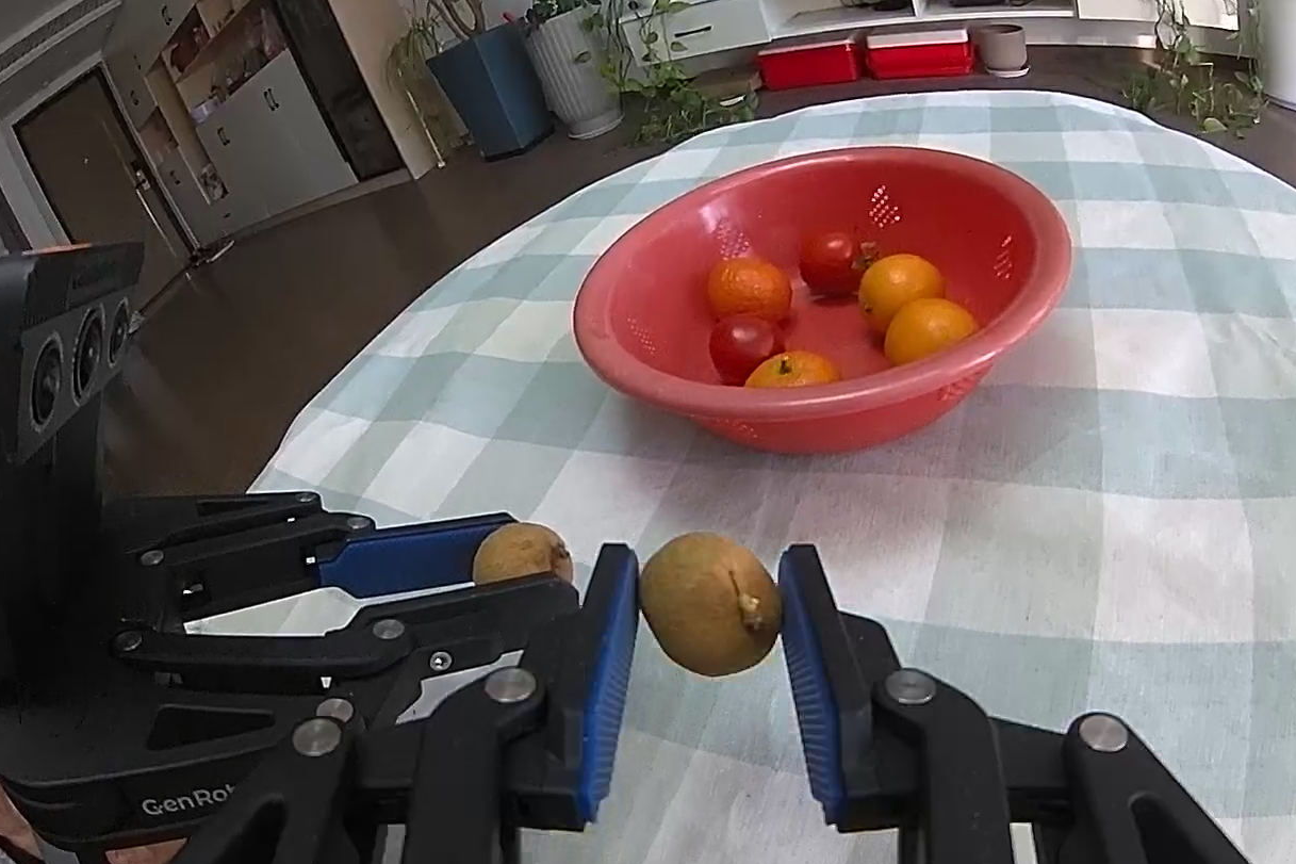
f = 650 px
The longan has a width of 24 mm.
